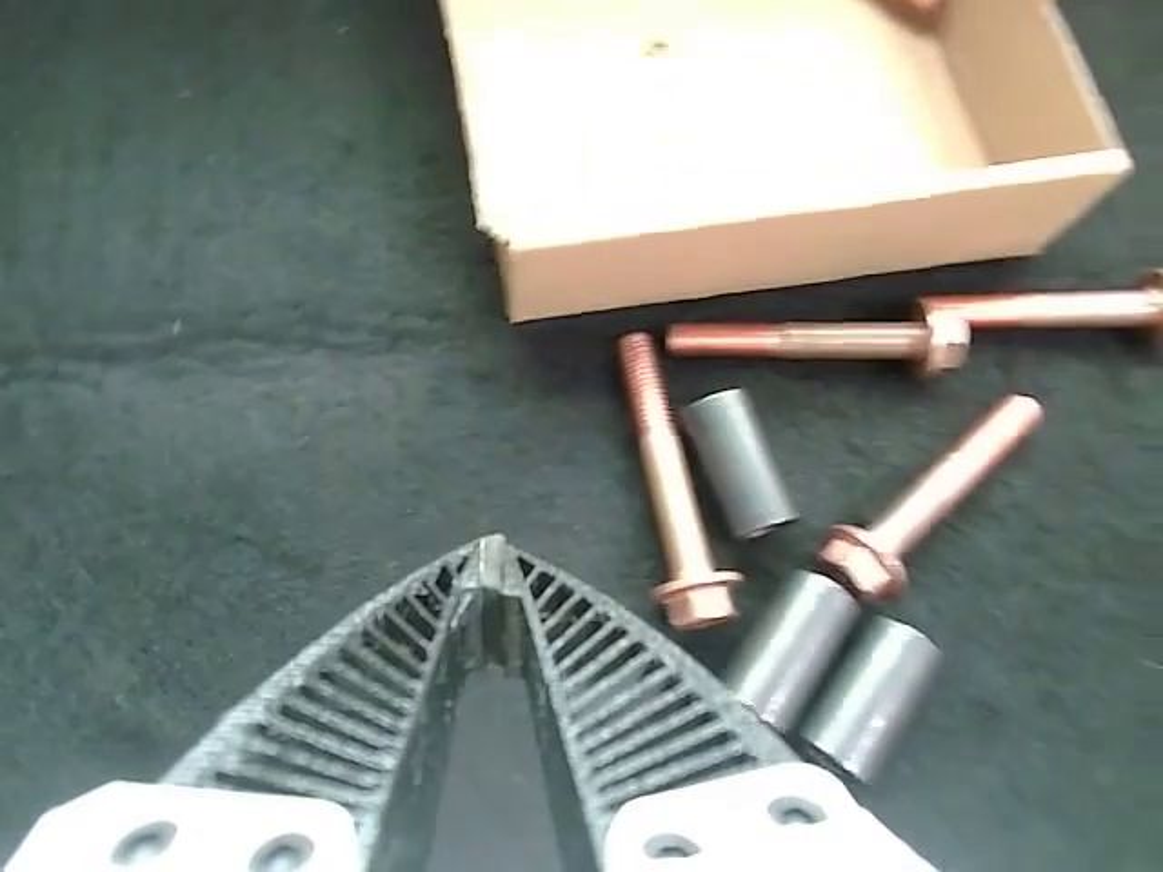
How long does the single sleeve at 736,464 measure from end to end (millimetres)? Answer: 36
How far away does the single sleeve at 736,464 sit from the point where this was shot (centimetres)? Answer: 20
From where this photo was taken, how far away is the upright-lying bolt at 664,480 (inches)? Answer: 8
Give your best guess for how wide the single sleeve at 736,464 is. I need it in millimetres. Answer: 17
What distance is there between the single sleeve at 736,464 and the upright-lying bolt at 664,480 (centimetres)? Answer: 2
